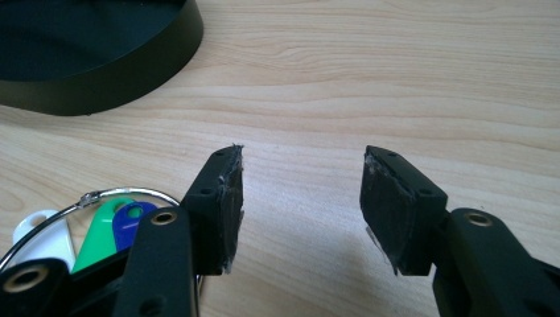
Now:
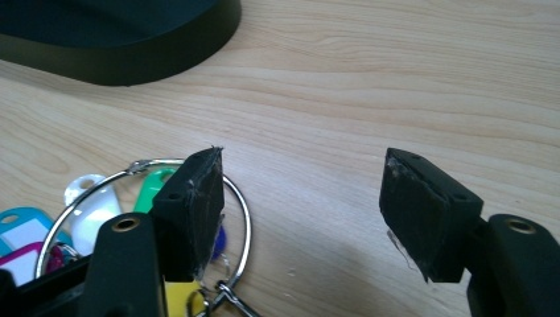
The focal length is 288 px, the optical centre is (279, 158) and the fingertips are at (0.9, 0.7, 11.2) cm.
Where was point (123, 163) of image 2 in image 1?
[78, 195]
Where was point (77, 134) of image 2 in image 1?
[34, 168]
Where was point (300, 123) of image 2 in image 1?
[258, 140]
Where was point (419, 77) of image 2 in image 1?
[380, 82]
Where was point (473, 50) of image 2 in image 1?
[435, 50]
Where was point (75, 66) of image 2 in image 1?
[39, 98]
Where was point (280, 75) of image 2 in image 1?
[240, 92]
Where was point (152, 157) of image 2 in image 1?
[107, 187]
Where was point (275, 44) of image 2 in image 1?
[235, 60]
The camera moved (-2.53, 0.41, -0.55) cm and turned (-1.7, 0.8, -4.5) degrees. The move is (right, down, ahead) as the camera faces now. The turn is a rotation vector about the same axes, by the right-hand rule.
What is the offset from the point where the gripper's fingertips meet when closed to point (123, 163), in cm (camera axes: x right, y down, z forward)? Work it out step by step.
Same point in image 1: (78, 195)
Lens distortion: small
Without the rotation = (78, 195) rotated by (1.7, -0.8, 4.5) degrees = (71, 171)
Parallax in x = 71 - 123 = -52 px
Pixels from centre = 71 - 279 = -208 px
Depth = (focal length * move right - pixels from centre * move ahead) / parallax = (288 * (-2.53) - (-208) * (-0.55)) / (-52) = (-728.64 - 114.4) / (-52) = -843.04 / (-52) = 16.2 cm
Right of the camera = (x - centre x) * depth / focal length = (123 - 279) * 16.2 / 288 = -8.8 cm
Down from the camera = (y - centre y) * depth / focal length = (163 - 158) * 16.2 / 288 = 0.3 cm
Offset = (right, down, depth) - fingertips = (-8.8, 0.3, 16.2) - (0.9, 0.7, 11.2) = (-9.7, -0.4, 5.0) cm
Between the fingers? no
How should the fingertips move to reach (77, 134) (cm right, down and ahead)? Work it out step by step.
Same point in image 1: (34, 168)
Lens distortion: small
Without the rotation = (34, 168) rotated by (1.7, -0.8, 4.5) degrees = (27, 140)
Parallax in x = 27 - 77 = -50 px
Pixels from centre = 27 - 279 = -252 px
Depth = (focal length * move right - pixels from centre * move ahead) / parallax = (288 * (-2.53) - (-252) * (-0.55)) / (-50) = (-728.64 - 138.6) / (-50) = -867.24 / (-50) = 17.3 cm
Right of the camera = (x - centre x) * depth / focal length = (77 - 279) * 17.3 / 288 = -12.1 cm
Down from the camera = (y - centre y) * depth / focal length = (134 - 158) * 17.3 / 288 = -1.4 cm
Offset = (right, down, depth) - fingertips = (-12.1, -1.4, 17.3) - (0.9, 0.7, 11.2) = (-13.0, -2.1, 6.1) cm
Between the fingers? no
